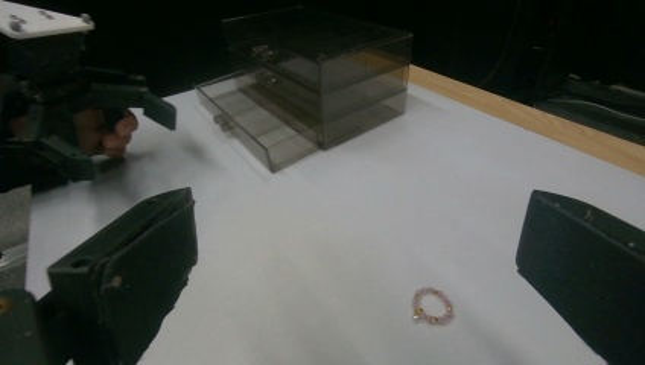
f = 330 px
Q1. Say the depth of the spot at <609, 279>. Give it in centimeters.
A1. From the viewpoint of this photo, the spot at <609, 279> is 6.4cm away.

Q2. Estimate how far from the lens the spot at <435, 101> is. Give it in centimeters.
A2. From the lens, the spot at <435, 101> is about 45.6cm away.

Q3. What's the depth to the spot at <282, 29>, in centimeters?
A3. The range from the camera to the spot at <282, 29> is 50.5cm.

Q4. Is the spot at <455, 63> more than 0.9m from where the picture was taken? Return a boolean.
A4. True

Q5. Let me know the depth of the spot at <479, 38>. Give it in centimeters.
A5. In camera coordinates, the spot at <479, 38> has a depth of 131.0cm.

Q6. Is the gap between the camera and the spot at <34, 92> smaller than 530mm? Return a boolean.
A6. True

